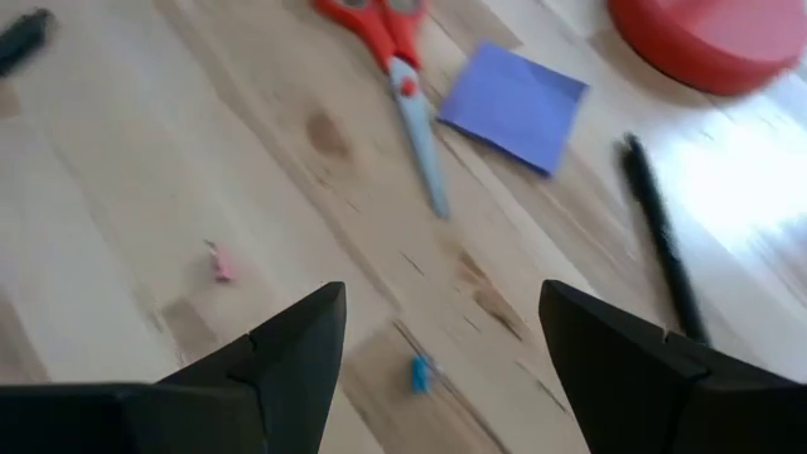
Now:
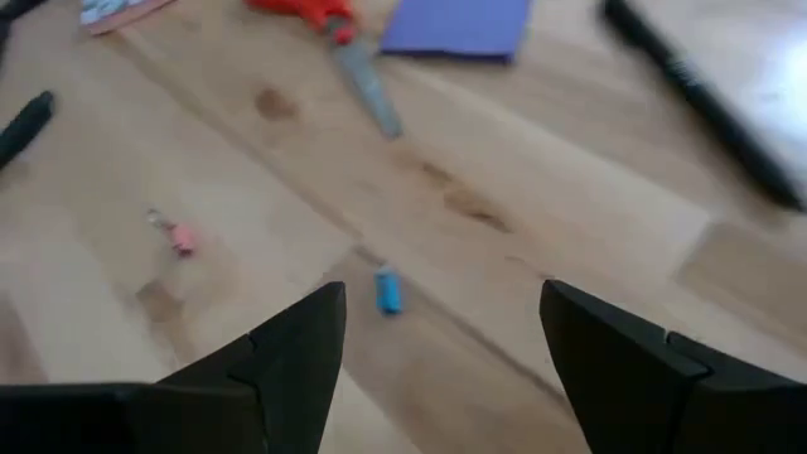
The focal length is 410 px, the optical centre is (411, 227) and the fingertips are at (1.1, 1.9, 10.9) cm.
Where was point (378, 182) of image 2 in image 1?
[422, 260]
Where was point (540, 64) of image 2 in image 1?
[570, 188]
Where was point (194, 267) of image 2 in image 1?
[231, 297]
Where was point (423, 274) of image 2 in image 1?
[449, 361]
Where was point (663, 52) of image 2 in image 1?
[660, 219]
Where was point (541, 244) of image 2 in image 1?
[541, 356]
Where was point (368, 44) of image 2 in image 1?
[427, 103]
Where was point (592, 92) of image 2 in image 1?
[602, 231]
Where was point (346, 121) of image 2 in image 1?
[400, 185]
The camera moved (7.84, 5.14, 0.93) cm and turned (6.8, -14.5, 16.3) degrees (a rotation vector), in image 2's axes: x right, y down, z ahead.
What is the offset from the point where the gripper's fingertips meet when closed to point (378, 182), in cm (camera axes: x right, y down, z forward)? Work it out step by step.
Match in image 1: (422, 260)
Lens distortion: small
With the camera's turn undone = (422, 260) rotated by (-6.8, 14.5, -16.3) degrees = (545, 292)
Shift in x = 545 - 378 = 167 px
Pixels from centre = 545 - 411 = 134 px
Depth = (focal length * move right - pixels from centre * move ahead) / shift = (410 * 7.84 - 134 * 0.93) / 167 = (3214.4 - 124.62) / 167 = 3089.78 / 167 = 18.5 cm
Right of the camera = (x - centre x) * depth / focal length = (378 - 411) * 18.5 / 410 = -1.5 cm
Down from the camera = (y - centre y) * depth / focal length = (182 - 227) * 18.5 / 410 = -2.0 cm
Offset = (right, down, depth) - fingertips = (-1.5, -2.0, 18.5) - (1.1, 1.9, 10.9) = (-2.6, -3.9, 7.6) cm
Would closing now pinch that exact spot? no
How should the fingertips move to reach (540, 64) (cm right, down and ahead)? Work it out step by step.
Match in image 1: (570, 188)
Lens distortion: small
With the camera's turn undone = (570, 188) rotated by (-6.8, 14.5, -16.3) degrees = (688, 170)
Shift in x = 688 - 540 = 148 px
Pixels from centre = 688 - 411 = 277 px
Depth = (focal length * move right - pixels from centre * move ahead) / shift = (410 * 7.84 - 277 * 0.93) / 148 = (3214.4 - 257.61) / 148 = 2956.79 / 148 = 20.0 cm
Right of the camera = (x - centre x) * depth / focal length = (540 - 411) * 20.0 / 410 = 6.3 cm
Down from the camera = (y - centre y) * depth / focal length = (64 - 227) * 20.0 / 410 = -8.0 cm
Offset = (right, down, depth) - fingertips = (6.3, -8.0, 20.0) - (1.1, 1.9, 10.9) = (5.2, -9.9, 9.1) cm
Would closing now pinch that exact spot? no
